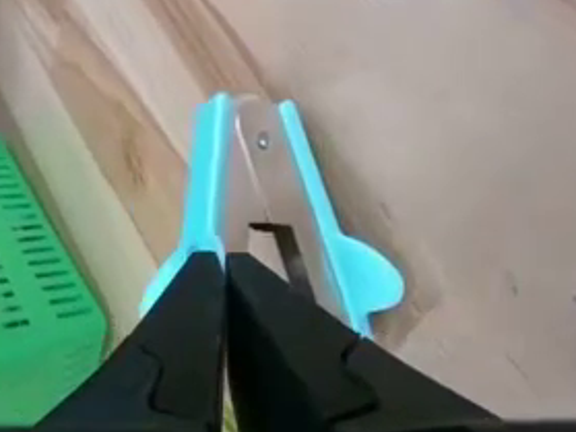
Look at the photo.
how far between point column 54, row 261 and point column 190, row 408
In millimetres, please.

Approx. 212mm.

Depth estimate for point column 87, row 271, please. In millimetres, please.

Approx. 255mm.

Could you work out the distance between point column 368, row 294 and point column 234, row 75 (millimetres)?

Approx. 63mm.

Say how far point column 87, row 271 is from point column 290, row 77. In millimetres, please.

Approx. 145mm.

